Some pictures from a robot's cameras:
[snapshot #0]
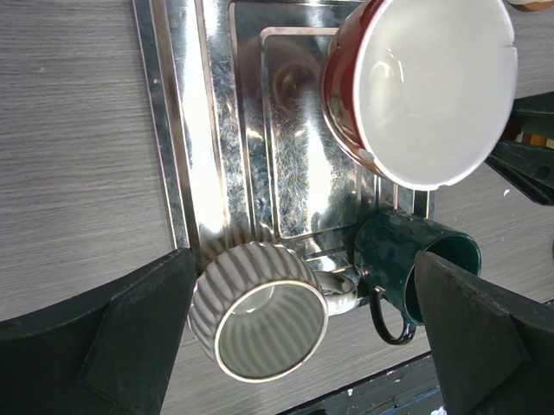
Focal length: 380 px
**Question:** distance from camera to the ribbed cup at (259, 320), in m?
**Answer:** Roughly 0.32 metres.

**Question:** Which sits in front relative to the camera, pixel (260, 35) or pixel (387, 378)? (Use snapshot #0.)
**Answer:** Pixel (260, 35).

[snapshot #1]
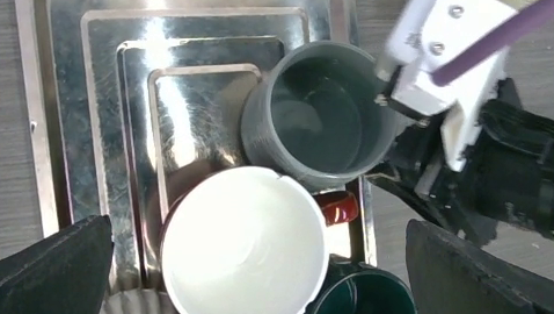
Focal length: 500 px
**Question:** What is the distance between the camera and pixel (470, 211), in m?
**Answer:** Roughly 0.26 metres.

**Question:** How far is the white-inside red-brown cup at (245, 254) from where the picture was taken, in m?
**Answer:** Roughly 0.34 metres.

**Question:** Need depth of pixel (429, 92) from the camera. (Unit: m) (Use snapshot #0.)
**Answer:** Roughly 0.24 metres.

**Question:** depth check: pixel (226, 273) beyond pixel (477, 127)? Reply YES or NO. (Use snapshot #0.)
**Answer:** YES.

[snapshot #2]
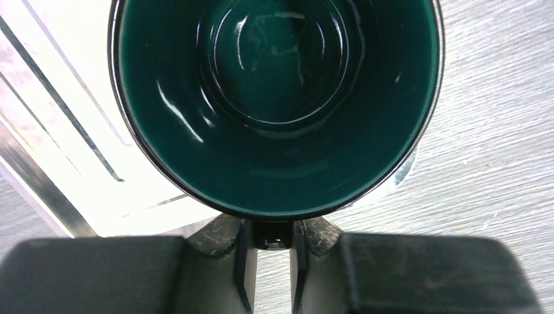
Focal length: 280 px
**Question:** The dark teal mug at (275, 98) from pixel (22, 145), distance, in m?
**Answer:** Roughly 0.18 metres.

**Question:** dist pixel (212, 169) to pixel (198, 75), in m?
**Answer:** Roughly 0.05 metres.

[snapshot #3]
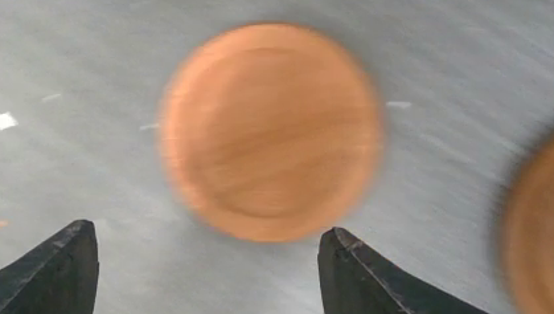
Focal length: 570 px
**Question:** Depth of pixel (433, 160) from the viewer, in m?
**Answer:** Roughly 0.24 metres.

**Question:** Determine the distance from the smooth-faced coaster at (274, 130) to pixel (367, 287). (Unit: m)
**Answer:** Roughly 0.13 metres.

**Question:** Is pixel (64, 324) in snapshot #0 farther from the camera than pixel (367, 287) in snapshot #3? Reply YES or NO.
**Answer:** NO.

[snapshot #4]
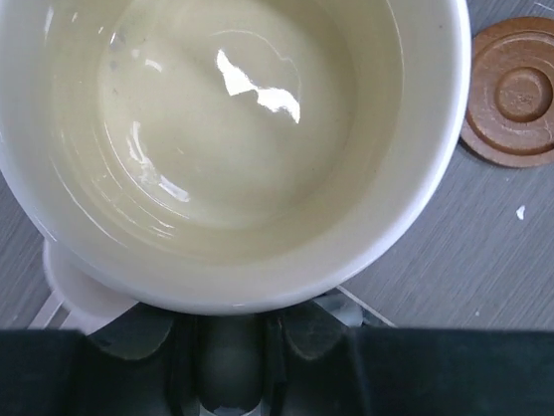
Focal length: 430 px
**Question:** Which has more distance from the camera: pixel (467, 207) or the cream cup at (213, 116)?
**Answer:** Pixel (467, 207).

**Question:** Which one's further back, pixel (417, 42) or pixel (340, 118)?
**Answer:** Pixel (340, 118).

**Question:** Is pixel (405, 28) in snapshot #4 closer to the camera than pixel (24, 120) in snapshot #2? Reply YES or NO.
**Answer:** YES.

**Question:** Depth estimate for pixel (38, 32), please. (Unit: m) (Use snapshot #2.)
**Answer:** Roughly 0.16 metres.

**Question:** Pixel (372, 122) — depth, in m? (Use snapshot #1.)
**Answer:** Roughly 0.36 metres.

